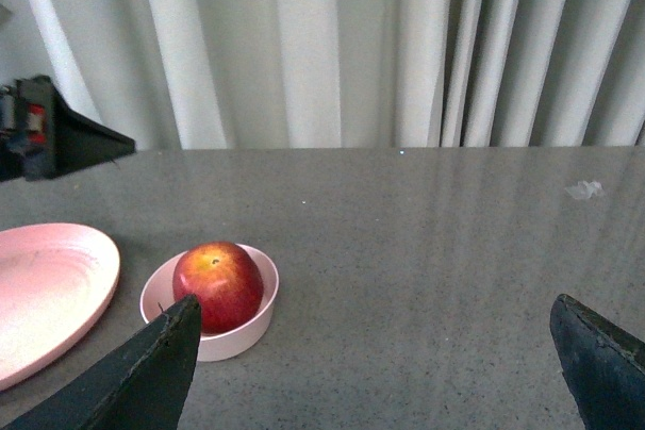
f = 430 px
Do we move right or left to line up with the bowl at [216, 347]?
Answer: Left, that's it.
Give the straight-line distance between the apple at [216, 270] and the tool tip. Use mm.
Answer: Close to 274 mm.
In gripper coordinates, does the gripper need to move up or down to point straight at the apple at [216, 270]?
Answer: Go down.
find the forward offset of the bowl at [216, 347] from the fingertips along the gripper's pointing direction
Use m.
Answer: 0.167 m more.
